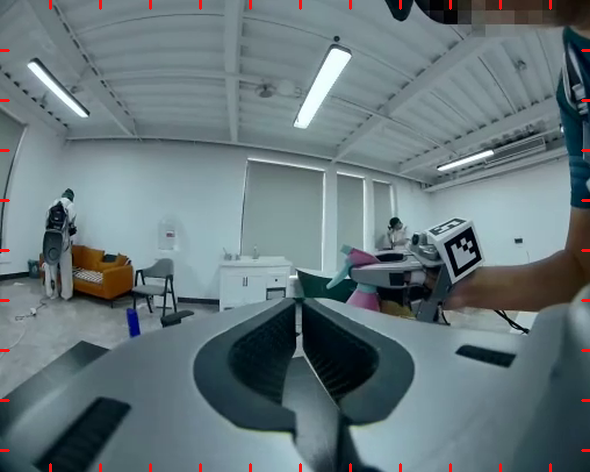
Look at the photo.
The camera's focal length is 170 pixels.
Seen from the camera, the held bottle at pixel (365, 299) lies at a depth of 0.25 metres.
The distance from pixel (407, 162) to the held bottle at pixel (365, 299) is 4.41 metres.
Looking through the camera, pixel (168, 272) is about 2.19 metres away.
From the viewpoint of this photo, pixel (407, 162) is 3.40 metres away.
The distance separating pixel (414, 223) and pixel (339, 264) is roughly 2.50 metres.
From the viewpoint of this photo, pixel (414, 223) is 4.14 metres away.
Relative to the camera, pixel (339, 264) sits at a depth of 3.61 metres.
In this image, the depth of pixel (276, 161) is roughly 3.22 metres.
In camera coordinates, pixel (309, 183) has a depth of 3.44 metres.
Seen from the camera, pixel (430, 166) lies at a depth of 3.42 metres.
